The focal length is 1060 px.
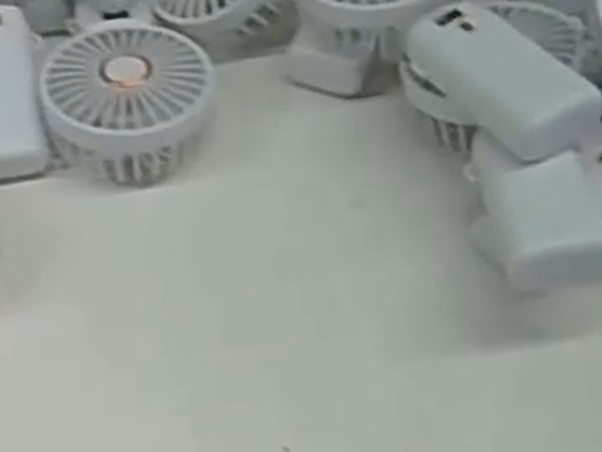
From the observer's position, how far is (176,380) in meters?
0.463

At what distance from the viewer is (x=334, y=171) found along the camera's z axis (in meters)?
0.554

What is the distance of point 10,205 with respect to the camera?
1.719 ft

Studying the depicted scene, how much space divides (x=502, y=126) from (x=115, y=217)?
7.43 inches

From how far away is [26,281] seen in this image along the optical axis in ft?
1.629

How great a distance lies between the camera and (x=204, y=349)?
1.545 ft

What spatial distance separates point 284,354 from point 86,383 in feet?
0.292

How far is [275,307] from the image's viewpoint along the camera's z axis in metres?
0.477

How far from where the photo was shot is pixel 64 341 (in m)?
0.478

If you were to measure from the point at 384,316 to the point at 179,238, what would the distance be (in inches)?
4.21

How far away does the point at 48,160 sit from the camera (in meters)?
0.532

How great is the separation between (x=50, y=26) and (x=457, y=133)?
0.770 feet

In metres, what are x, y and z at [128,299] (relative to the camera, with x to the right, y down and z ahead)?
(-0.082, 0.034, 0.492)

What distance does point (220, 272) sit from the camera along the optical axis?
0.495 meters

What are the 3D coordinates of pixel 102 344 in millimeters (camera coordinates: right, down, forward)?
(-91, 54, 476)

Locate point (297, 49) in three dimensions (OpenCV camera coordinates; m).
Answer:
(-0.003, -0.096, 0.580)
